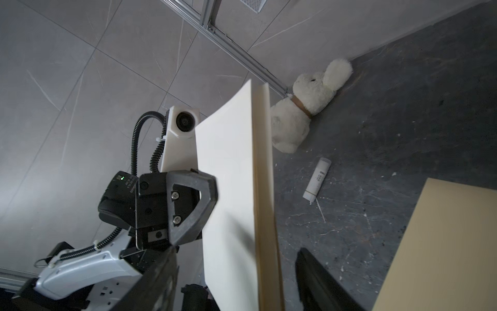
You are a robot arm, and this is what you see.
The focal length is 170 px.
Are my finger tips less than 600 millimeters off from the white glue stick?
yes
